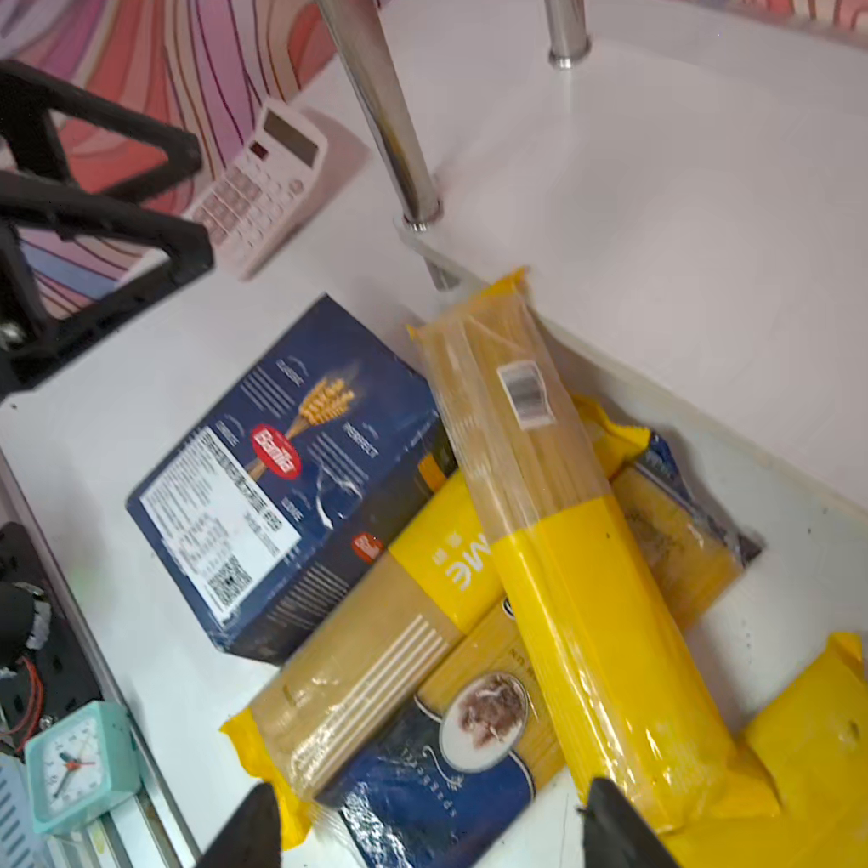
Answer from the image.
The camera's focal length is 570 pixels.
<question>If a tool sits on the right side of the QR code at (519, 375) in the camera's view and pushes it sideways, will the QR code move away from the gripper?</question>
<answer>No.</answer>
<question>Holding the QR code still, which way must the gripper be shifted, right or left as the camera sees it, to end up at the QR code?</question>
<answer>Right.</answer>
